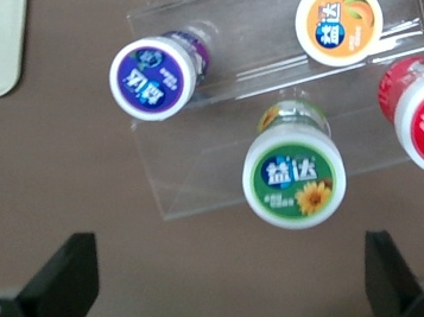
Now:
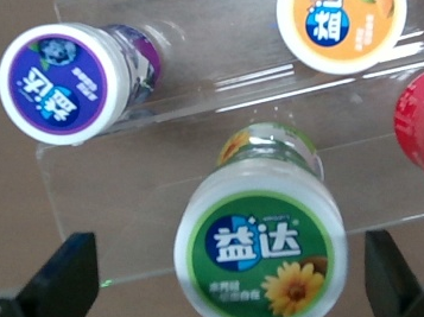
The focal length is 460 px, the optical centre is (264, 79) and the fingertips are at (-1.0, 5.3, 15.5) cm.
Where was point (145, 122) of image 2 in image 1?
[203, 103]
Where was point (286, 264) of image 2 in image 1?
[309, 183]
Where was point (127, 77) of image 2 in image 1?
[194, 72]
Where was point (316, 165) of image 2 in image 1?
[325, 127]
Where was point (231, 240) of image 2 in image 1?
[276, 171]
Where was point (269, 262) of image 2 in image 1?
[298, 183]
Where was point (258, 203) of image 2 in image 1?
[290, 149]
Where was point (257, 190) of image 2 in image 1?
[289, 142]
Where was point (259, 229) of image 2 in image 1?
[292, 164]
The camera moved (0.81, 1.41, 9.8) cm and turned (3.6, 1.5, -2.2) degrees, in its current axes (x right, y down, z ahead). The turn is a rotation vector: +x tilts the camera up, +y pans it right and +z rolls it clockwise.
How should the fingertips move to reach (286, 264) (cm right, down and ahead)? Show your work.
In image 1: (309, 183)
Lens distortion: small
Corrected for the turn = (309, 183) rotated by (-3.6, -1.5, 2.2) degrees = (293, 215)
Parallax in y = 215 - 264 = -49 px
Pixels from centre = 215 - 79 = 136 px
Depth = (focal length * move down - pixels from centre * move ahead) / parallax = (460 * 1.41 - 136 * 9.8) / (-49) = (648.6 - 1332.8) / (-49) = -684.2 / (-49) = 14.0 cm
Right of the camera = (x - centre x) * depth / focal length = (286 - 264) * 14.0 / 460 = 0.7 cm
Down from the camera = (y - centre y) * depth / focal length = (264 - 79) * 14.0 / 460 = 5.6 cm
From the fingertips = (right, down, depth) - fingertips = (0.7, 5.6, 14.0) - (-1.0, 5.3, 15.5) = (1.7, 0.3, -1.5) cm
Between the fingers? yes
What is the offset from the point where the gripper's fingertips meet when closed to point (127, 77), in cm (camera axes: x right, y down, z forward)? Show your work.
In image 1: (194, 72)
Lens distortion: small
Corrected for the turn = (194, 72) rotated by (-3.6, -1.5, 2.2) degrees = (181, 98)
Parallax in x = 181 - 127 = 54 px
Pixels from centre = 181 - 264 = -83 px
Depth = (focal length * move right - pixels from centre * move ahead) / parallax = (460 * 0.81 - (-83) * 9.8) / 54 = (372.6 - (-813.4)) / 54 = 1186 / 54 = 22.0 cm
Right of the camera = (x - centre x) * depth / focal length = (127 - 264) * 22.0 / 460 = -6.6 cm
Down from the camera = (y - centre y) * depth / focal length = (77 - 79) * 22.0 / 460 = -0.1 cm
From the fingertips = (right, down, depth) - fingertips = (-6.6, -0.1, 22.0) - (-1.0, 5.3, 15.5) = (-5.6, -5.4, 6.5) cm
Between the fingers? no
